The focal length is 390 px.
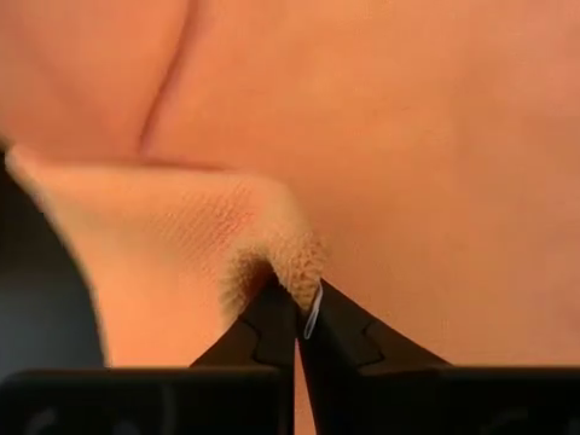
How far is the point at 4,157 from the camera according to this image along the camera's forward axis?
0.233 meters

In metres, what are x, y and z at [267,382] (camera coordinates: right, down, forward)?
(-0.002, 0.015, 0.035)

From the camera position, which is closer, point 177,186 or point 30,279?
point 177,186

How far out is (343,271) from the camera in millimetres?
148

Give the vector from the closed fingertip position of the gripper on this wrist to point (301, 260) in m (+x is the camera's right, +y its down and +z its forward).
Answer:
(0.001, -0.010, -0.015)

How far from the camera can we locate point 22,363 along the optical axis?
202 mm

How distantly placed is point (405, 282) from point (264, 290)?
0.232 feet

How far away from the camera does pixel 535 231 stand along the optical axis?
0.140 m

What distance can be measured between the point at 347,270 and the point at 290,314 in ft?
0.242

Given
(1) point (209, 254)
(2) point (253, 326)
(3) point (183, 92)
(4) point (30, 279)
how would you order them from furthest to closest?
(4) point (30, 279)
(3) point (183, 92)
(1) point (209, 254)
(2) point (253, 326)

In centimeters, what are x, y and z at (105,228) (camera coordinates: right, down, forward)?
(-6.5, 0.4, 13.2)

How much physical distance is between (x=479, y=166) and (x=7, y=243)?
250mm

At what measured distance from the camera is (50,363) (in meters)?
0.196

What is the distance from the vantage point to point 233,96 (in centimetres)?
17.4

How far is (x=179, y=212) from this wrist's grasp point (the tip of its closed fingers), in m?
0.044

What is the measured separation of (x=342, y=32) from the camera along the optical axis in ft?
0.542

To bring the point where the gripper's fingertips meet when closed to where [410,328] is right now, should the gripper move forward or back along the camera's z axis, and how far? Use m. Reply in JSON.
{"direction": "forward", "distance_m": 0.030}

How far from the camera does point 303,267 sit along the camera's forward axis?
3.72 inches

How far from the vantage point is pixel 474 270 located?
0.453ft

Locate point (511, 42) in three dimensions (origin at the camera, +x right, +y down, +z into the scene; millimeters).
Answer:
(83, -65, 153)

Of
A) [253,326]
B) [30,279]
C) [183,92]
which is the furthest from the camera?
[30,279]

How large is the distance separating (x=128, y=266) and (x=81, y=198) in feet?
0.095

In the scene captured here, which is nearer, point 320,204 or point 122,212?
point 122,212

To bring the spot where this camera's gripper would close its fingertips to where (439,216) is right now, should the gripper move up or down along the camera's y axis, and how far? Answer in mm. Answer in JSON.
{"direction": "up", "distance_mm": 20}

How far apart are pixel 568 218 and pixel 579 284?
22 mm

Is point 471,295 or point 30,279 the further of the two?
point 30,279
